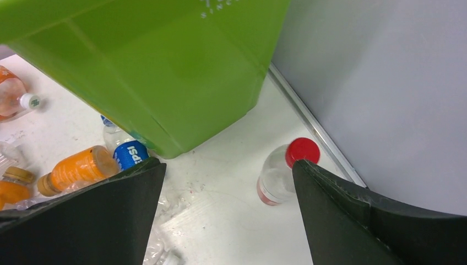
> Which statement about distance from the camera is true: the blue-labelled bottle @ x=129, y=150 is nearer or the red cap @ x=302, y=149 is nearer?
the red cap is nearer
> With x increasing to the right across the image, is the x-coordinate of the red cap @ x=302, y=149 greater than that of the blue-labelled bottle @ x=129, y=150?
yes
> In a pixel editor, which arrow, right or left, would you hold to drag a marker placed on the blue-labelled bottle @ x=129, y=150 over to the red cap @ x=302, y=149?
right
